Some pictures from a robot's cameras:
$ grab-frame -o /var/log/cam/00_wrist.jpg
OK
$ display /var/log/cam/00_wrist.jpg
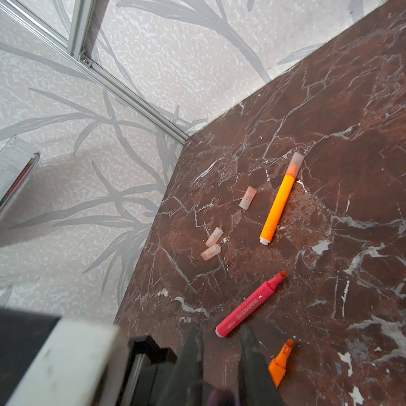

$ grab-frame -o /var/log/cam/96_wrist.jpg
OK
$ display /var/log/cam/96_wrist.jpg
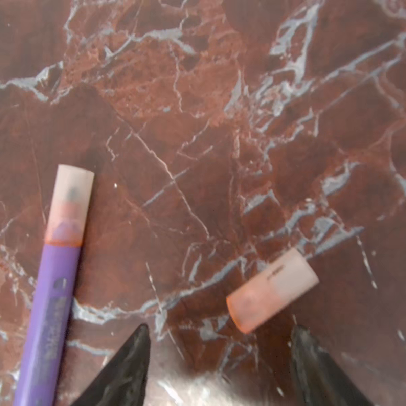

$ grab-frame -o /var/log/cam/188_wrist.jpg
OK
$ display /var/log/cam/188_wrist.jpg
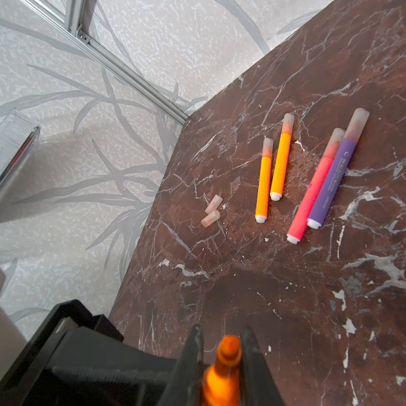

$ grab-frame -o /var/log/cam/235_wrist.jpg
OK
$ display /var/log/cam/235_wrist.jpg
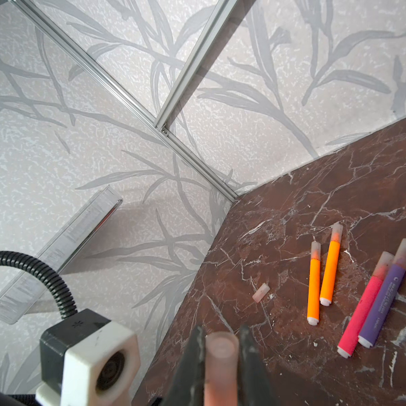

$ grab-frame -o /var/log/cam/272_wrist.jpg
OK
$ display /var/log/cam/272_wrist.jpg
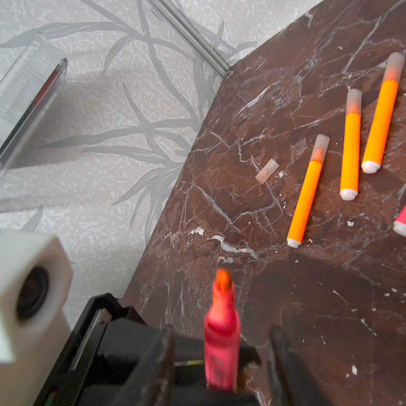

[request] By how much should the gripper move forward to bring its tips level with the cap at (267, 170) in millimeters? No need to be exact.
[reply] 256 mm
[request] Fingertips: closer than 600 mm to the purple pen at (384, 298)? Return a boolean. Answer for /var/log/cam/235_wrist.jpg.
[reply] true
